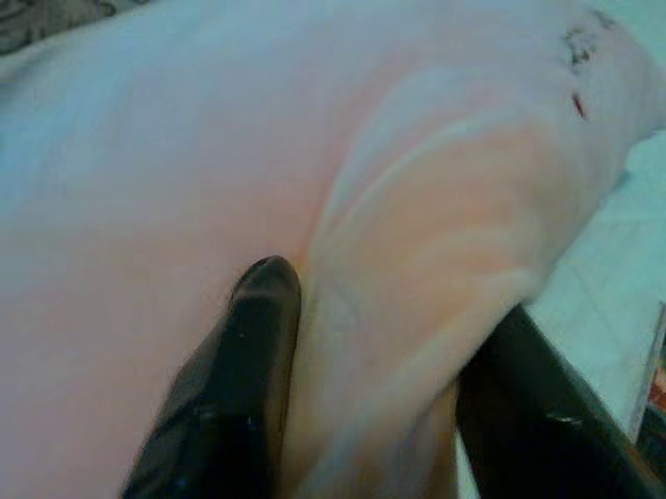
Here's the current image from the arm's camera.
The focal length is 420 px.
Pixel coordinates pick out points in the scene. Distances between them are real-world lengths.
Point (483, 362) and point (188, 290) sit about 2.8 in from each other.
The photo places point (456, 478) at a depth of 2.8 in.
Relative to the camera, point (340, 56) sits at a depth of 5.6 in.
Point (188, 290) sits 4.1 in from the camera.
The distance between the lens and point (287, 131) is 5.1 in.
